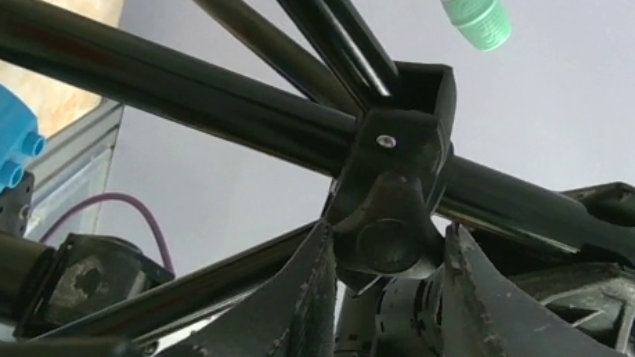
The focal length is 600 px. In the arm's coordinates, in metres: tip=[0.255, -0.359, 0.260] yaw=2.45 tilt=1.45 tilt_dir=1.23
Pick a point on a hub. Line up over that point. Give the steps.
Hub: pixel (393, 161)
Spot straight below the gripper: (336, 222)
Gap right in the image ~ 0.017 m
Gap up in the image ~ -0.007 m, after correcting for the viewing angle (in raw pixels, the point is above the landing spot)
Image right, in the arm's axes = (cos(yaw), sin(yaw)) = (cos(2.45), sin(2.45)) = (-0.770, 0.638)
Image up, in the arm's axes = (-sin(yaw), cos(yaw)) = (-0.638, -0.770)
Move = gap right * image right + gap up * image up = 0.017 * (-0.770, 0.638) + (-0.007) * (-0.638, -0.770) = (-0.009, 0.016) m
Target = tip + move = (0.255, -0.359) + (-0.009, 0.016) = (0.246, -0.343) m
Length of the move = sqrt((-0.009)**2 + 0.016**2) = 0.018 m
Lined up before the move (within 0.02 m)? 0.018 < 0.02, so yes
